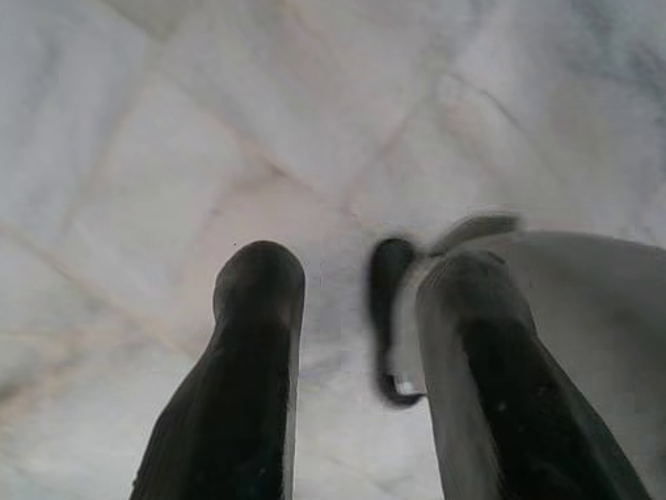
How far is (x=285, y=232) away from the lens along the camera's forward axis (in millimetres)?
562

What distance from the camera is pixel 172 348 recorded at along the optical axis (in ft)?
1.907

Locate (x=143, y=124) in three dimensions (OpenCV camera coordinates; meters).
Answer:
(-0.197, -0.131, 0.547)

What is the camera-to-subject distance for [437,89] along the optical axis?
556mm

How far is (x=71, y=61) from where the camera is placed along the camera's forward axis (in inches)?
21.10

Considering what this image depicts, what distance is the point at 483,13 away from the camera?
550 millimetres

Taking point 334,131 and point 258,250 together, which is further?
point 334,131

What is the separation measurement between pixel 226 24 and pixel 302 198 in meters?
0.193

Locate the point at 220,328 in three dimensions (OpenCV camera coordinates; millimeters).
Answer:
(-16, 11, 75)

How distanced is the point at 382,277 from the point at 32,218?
381mm

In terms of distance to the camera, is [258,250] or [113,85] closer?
[258,250]

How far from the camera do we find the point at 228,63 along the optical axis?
54.5cm

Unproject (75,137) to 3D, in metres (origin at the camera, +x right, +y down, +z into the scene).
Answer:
(-0.270, -0.118, 0.546)

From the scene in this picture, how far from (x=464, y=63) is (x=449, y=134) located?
7.4 cm

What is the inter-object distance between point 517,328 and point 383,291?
0.496m

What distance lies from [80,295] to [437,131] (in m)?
0.424

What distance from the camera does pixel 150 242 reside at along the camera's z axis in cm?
56.1

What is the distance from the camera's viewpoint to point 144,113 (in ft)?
1.790

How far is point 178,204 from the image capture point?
557 mm

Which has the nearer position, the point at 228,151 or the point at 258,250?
the point at 258,250

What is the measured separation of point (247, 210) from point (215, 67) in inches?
5.91
